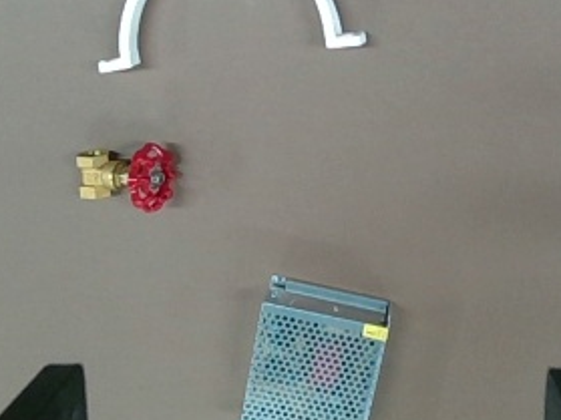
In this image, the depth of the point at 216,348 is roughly 66.6 cm.
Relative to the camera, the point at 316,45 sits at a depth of 57.9 cm.
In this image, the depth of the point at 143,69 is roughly 60.5 cm.
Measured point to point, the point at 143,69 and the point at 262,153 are 11.2 cm apart.
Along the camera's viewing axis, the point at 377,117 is 58.9 cm out.
